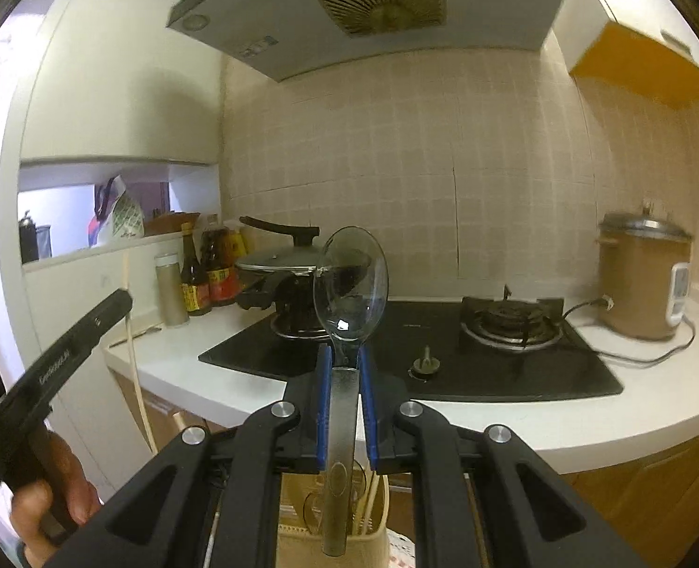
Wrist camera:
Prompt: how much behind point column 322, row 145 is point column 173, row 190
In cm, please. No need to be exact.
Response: approximately 22 centimetres

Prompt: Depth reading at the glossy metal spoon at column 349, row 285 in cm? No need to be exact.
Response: approximately 13 centimetres

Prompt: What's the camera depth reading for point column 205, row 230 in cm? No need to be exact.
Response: approximately 83 centimetres

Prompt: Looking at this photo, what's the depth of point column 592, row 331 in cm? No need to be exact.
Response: approximately 43 centimetres

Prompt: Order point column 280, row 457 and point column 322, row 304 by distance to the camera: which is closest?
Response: point column 280, row 457

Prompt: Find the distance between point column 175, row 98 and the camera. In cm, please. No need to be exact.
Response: approximately 69 centimetres

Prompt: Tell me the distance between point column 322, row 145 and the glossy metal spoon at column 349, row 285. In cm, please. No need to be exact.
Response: approximately 83 centimetres

